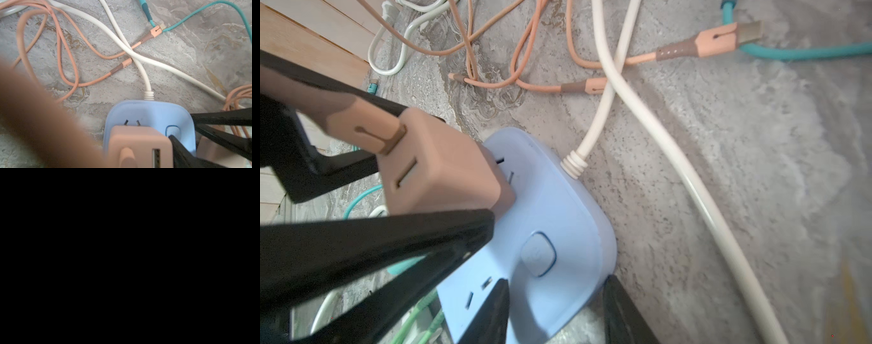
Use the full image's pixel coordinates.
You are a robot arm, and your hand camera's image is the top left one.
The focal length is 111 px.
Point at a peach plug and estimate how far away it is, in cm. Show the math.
Position in the image: (140, 149)
Edges: (108, 149), (172, 149)
Size in pixels = 172 - 108 = 64 px
Physical size ≈ 4.0 cm
Distance = focal length × physical size / size in pixels = 111 × 4.0 / 64 = 6.9 cm
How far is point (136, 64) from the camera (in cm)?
14.3
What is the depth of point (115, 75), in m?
0.149
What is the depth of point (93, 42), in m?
0.151
